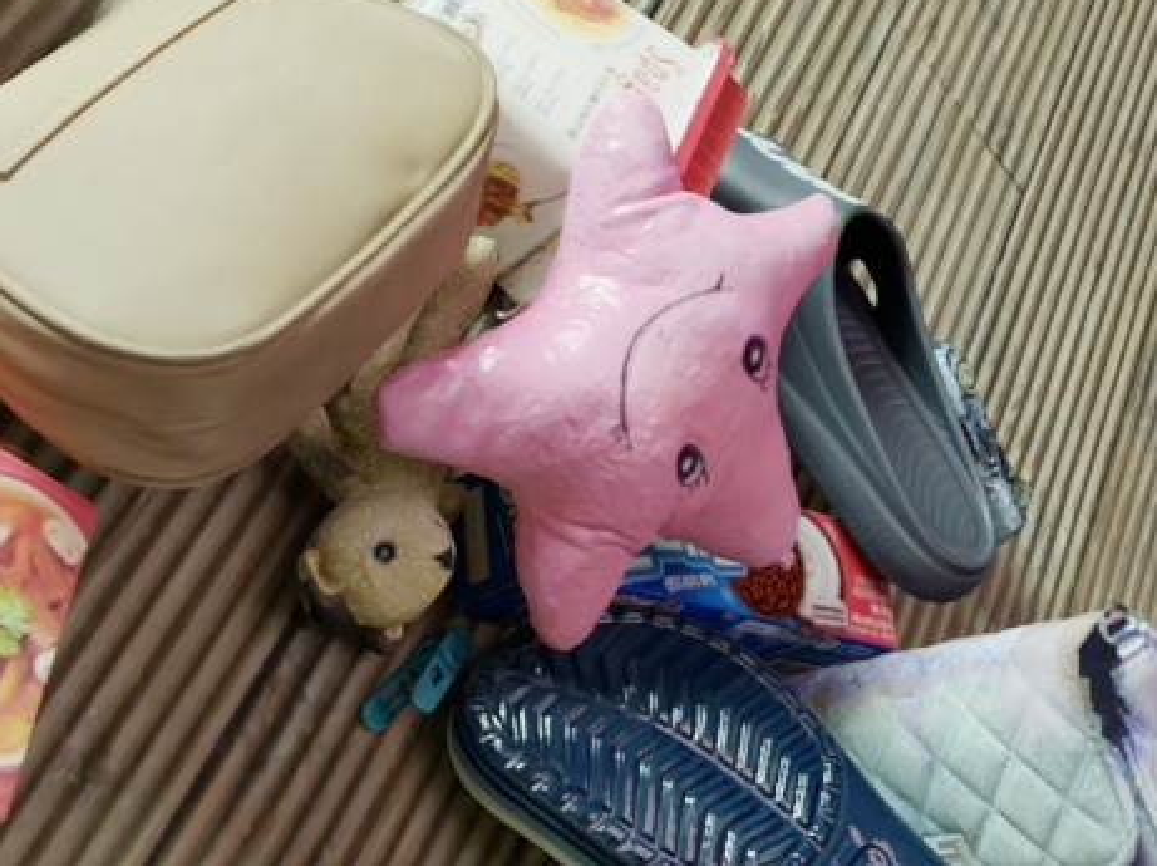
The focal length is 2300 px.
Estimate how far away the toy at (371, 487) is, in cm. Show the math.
Opposite edges: (469, 240), (410, 628)
Real size ≈ 13.9 cm
Apparent size = sqrt((469 - 410)^2 + (628 - 240)^2) = 392 px
Distance from the camera = focal length * real size / apparent size = 2300 * 13.9 / 392 = 81.6 cm
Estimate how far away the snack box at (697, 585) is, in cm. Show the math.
Opposite edges: (457, 540), (892, 599)
Real size ≈ 17.4 cm
Apparent size = sqrt((892 - 457)^2 + (599 - 540)^2) = 439 px
Distance from the camera = focal length * real size / apparent size = 2300 * 17.4 / 439 = 91.2 cm
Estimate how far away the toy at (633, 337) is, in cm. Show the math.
Opposite edges: (836, 214), (524, 607)
Real size ≈ 17.8 cm
Apparent size = sqrt((836 - 524)^2 + (607 - 214)^2) = 502 px
Distance from the camera = focal length * real size / apparent size = 2300 * 17.8 / 502 = 81.6 cm
